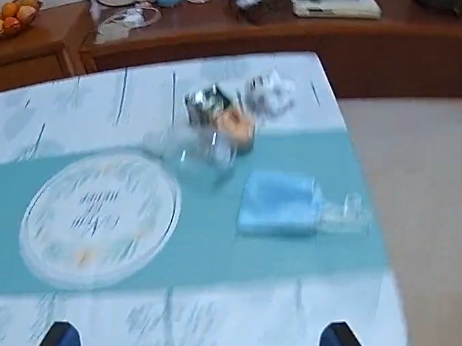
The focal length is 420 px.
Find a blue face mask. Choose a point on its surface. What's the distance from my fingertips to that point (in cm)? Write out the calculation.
Where the fingertips would meet: pixel (202, 332), depth ≈ 12.9 cm
Blue face mask: pixel (278, 202), depth ≈ 43.3 cm
Forward = object depth - fingertip depth = 43.3 - 12.9 = 30.4 cm
Right of the fingertips ≈ 8.3 cm
Down from the fingertips ≈ -5.3 cm
Distance = √(forward² + right² + down²) = √(30.4² + 8.3² + (-5.3)²) = 32.0 cm
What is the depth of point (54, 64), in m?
1.341
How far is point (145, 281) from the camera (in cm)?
42.1
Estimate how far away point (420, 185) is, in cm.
128.1
